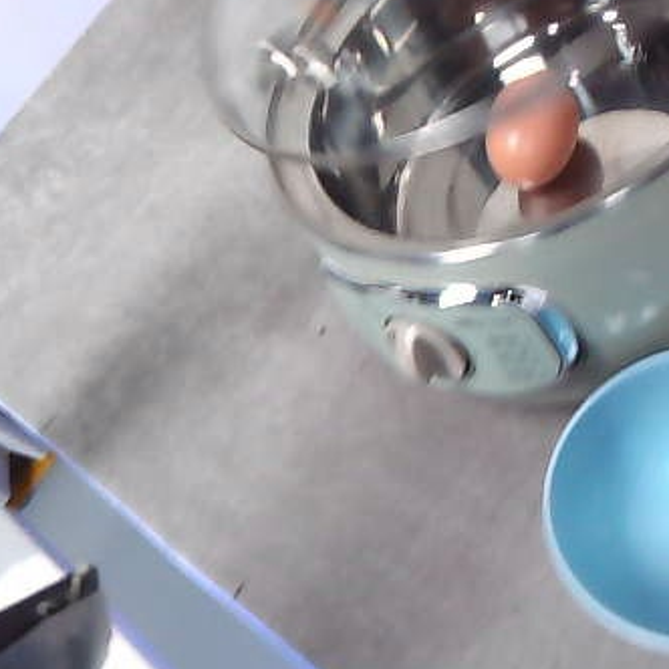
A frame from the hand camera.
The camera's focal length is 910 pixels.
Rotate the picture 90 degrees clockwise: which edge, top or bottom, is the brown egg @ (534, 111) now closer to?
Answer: bottom
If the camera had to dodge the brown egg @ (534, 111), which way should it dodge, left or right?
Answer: left
